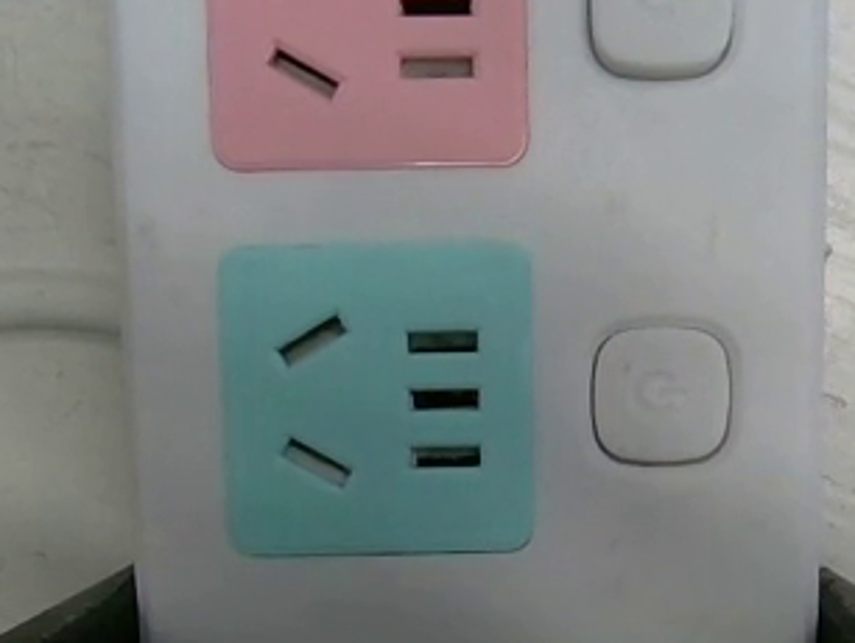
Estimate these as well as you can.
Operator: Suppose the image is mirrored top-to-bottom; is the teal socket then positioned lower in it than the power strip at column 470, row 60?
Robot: no
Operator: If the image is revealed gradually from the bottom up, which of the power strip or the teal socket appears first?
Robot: the teal socket
